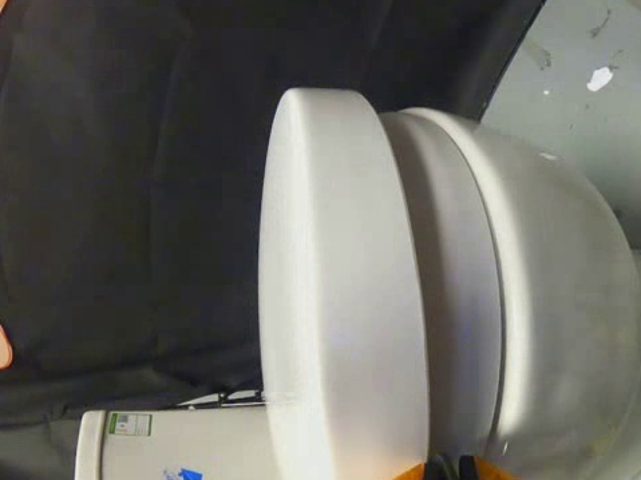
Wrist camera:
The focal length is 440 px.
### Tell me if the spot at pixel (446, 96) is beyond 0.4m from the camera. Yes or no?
yes

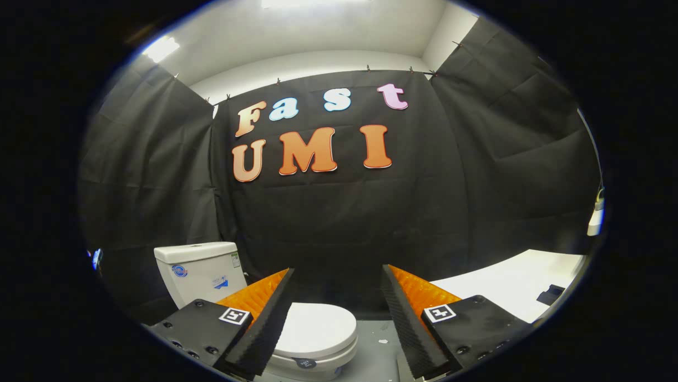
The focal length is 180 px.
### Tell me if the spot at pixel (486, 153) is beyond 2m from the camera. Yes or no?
no

